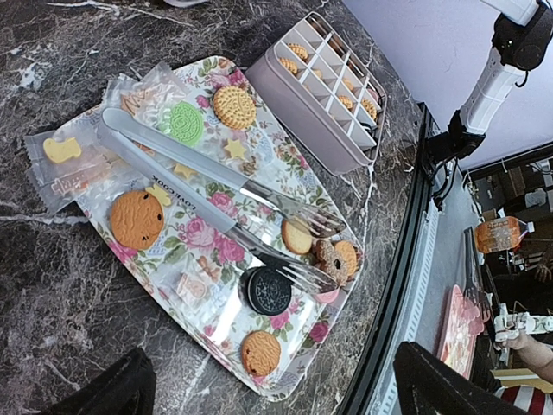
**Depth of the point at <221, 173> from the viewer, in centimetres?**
approximately 24.4 cm

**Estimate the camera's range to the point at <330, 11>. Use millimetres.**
approximately 535 mm

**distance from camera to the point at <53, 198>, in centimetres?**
approximately 15.5 cm

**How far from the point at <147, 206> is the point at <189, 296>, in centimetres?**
approximately 7.7 cm

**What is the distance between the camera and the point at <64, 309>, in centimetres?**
approximately 16.2 cm

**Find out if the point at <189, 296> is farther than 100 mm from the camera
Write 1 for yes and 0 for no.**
1

